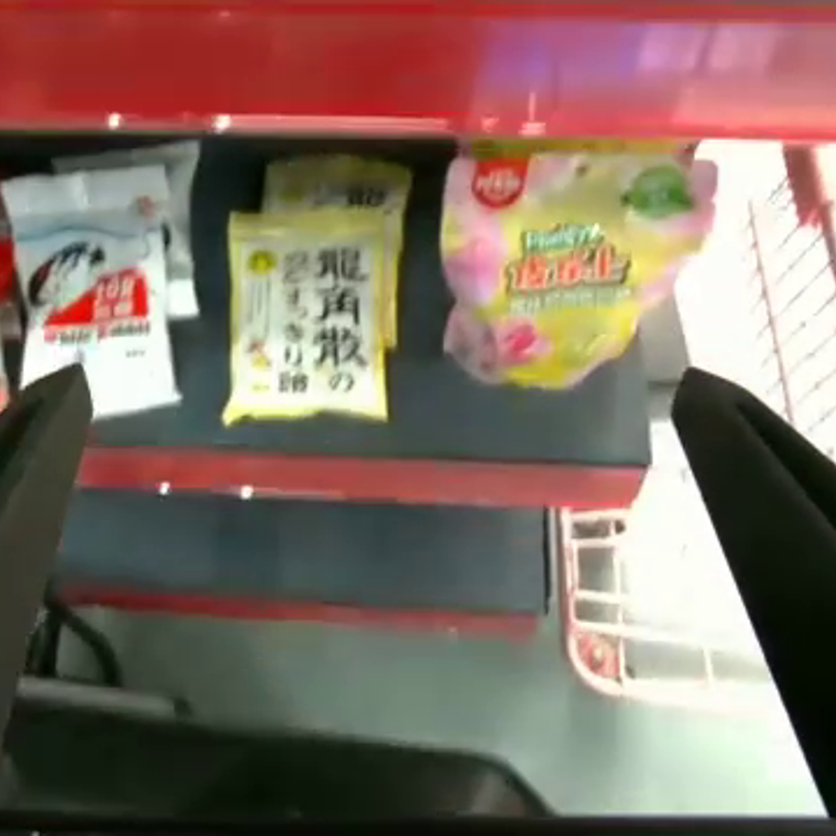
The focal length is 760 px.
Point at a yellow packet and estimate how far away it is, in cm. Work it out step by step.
Position in the image: (307, 314)
Edge pixels: (230, 316), (378, 318)
Span in the image = sqrt((378 - 230)**2 + (318 - 316)**2) = 148 px
Physical span ~ 12.4 cm
Distance = focal length * physical span / span in the image = 760 * 12.4 / 148 = 63.7 cm
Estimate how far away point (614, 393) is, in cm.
63.3
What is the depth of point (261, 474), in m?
0.636
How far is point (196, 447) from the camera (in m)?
0.621
